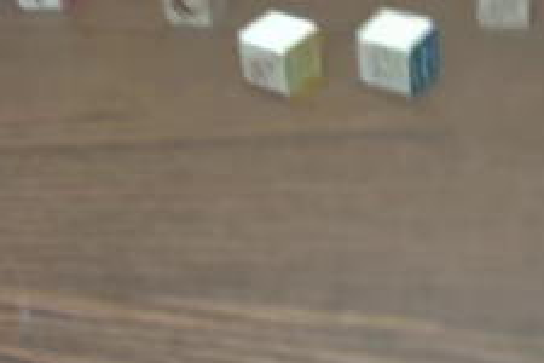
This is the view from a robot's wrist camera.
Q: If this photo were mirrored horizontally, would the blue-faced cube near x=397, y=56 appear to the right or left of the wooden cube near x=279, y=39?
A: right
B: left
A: B
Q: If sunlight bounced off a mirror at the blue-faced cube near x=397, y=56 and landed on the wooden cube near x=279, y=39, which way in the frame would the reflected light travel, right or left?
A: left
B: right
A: A
